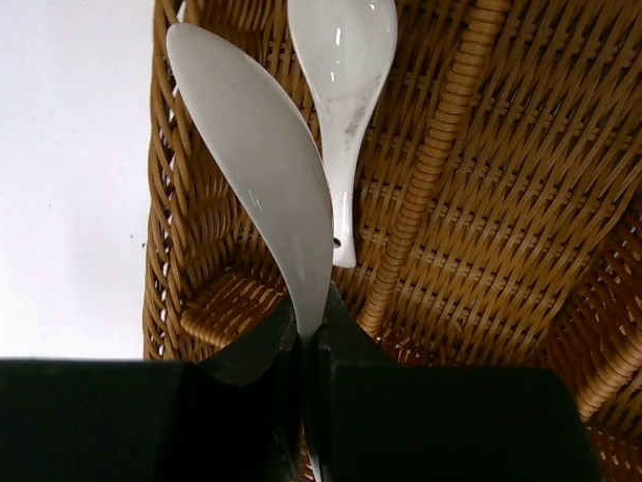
Tell me the distance from the viewpoint to the held spoon at pixel (x=265, y=169).

90 mm

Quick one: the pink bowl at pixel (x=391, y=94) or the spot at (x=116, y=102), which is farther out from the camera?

This image doesn't seem to have a pink bowl in it.

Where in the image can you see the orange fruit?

There isn't an orange fruit in this view.

Do you see a wicker tray anywhere? Return a boolean.

true

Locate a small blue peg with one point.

I can't see the small blue peg here.

